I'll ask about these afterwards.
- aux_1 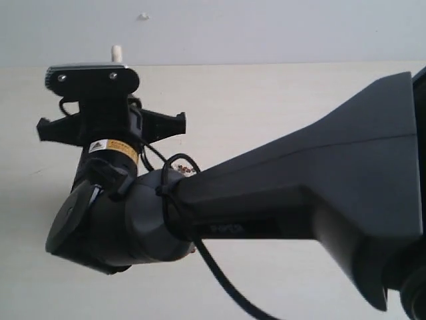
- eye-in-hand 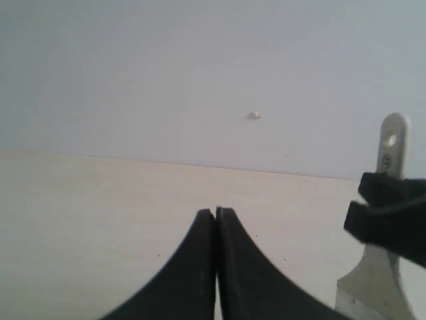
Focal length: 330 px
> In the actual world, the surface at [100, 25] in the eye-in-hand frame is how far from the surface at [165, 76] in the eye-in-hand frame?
137 mm
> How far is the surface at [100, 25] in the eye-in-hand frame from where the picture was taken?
564 mm
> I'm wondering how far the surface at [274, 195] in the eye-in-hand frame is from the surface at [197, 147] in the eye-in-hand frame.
183 mm
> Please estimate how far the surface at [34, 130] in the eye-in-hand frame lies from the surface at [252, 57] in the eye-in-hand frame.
441 mm
